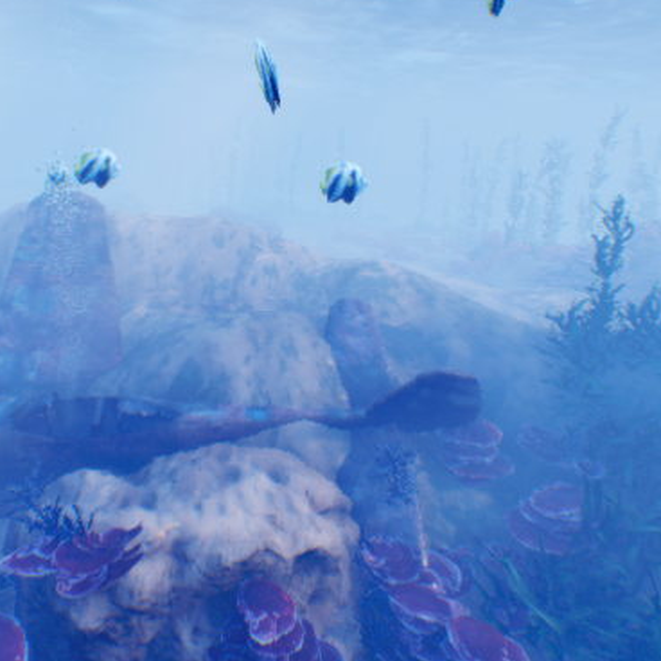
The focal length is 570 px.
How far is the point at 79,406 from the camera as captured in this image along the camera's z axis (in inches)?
378

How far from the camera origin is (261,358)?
10.2m

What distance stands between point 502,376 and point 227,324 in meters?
5.73

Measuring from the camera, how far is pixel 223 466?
891 cm

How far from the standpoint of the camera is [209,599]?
7115 millimetres

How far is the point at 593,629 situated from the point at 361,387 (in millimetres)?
4564

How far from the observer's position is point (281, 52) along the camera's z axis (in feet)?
133

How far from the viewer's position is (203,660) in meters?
6.84

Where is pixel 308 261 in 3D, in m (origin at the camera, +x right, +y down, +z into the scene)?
(-0.66, -1.92, 15.29)

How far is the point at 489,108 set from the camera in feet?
235

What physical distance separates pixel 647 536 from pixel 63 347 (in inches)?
417

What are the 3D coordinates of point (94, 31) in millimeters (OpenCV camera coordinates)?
(-16177, -20464, 35667)

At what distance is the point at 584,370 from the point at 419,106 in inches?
2746

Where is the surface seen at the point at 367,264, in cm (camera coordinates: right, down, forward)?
(88, -177, 1491)

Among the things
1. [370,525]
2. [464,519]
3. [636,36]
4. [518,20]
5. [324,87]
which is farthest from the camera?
[324,87]

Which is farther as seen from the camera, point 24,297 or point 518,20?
point 518,20

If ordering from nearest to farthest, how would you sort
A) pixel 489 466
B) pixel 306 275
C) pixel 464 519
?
1. pixel 464 519
2. pixel 489 466
3. pixel 306 275

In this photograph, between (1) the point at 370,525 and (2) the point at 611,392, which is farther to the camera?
(2) the point at 611,392

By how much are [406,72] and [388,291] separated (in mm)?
39069

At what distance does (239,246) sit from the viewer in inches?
595

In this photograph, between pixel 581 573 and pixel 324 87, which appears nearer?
pixel 581 573

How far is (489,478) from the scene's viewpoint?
35.7 ft

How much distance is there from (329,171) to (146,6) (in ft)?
93.1
